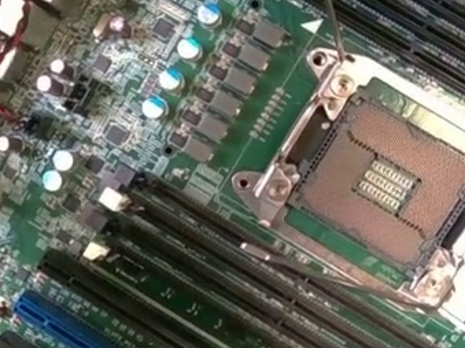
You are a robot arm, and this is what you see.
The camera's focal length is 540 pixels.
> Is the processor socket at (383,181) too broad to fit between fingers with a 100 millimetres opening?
No.
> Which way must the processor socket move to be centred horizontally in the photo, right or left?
Left.
